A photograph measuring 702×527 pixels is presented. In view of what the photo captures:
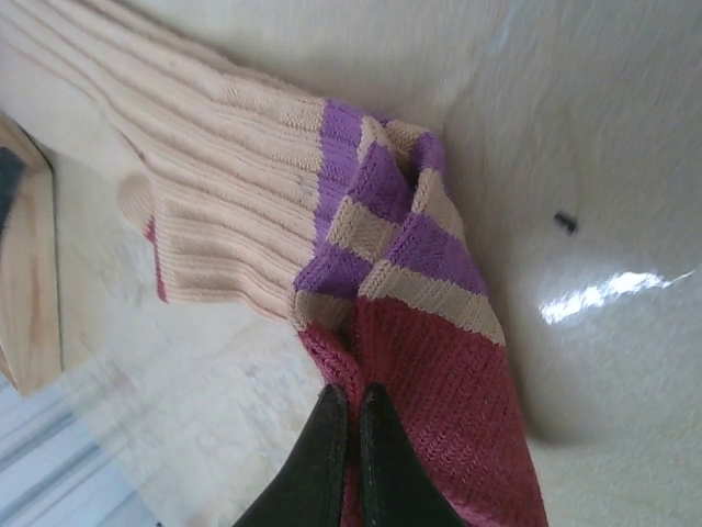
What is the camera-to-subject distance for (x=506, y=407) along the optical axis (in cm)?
11.0

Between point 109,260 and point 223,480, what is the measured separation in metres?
0.206

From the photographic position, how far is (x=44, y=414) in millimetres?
709

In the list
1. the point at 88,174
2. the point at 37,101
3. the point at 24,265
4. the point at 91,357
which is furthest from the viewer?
the point at 91,357

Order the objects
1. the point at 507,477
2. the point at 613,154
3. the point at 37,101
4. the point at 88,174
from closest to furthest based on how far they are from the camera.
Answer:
the point at 613,154 → the point at 507,477 → the point at 37,101 → the point at 88,174

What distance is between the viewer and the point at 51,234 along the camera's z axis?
0.304 meters

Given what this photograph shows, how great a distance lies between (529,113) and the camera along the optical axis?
8.7 cm

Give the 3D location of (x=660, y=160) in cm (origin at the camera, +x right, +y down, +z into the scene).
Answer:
(5.7, -1.8, 7.8)

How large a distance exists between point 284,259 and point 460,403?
0.072 metres

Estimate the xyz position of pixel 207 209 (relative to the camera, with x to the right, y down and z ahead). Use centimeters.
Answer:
(-5.1, -1.9, 15.5)

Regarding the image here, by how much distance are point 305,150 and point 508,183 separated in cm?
5.5

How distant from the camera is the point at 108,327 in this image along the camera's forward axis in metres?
0.342

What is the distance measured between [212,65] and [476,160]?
8.5 centimetres

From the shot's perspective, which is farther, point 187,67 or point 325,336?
point 187,67

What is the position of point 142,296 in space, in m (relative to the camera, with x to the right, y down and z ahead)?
(-0.128, 0.022, 0.266)

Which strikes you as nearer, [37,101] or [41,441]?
[37,101]

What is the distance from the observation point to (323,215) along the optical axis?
12.8cm

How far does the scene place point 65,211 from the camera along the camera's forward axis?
0.274 meters

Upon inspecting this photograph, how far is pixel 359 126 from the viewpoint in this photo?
0.105m

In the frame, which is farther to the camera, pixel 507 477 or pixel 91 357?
pixel 91 357

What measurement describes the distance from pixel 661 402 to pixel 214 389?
233 mm

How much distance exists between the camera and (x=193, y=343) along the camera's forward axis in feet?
0.822

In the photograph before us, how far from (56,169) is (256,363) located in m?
0.167
